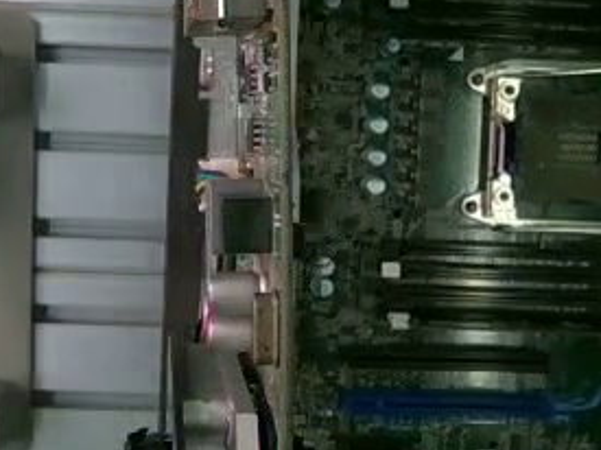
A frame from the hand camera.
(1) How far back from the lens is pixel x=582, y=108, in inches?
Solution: Approx. 15.5 inches
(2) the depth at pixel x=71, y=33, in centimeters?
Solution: Approx. 37.7 centimeters
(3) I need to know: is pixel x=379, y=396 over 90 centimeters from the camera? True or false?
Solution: False
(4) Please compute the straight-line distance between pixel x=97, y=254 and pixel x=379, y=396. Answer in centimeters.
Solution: Approx. 14.0 centimeters
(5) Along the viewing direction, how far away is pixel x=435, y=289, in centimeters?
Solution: Approx. 38.9 centimeters
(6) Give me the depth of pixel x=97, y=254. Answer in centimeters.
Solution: Approx. 38.4 centimeters
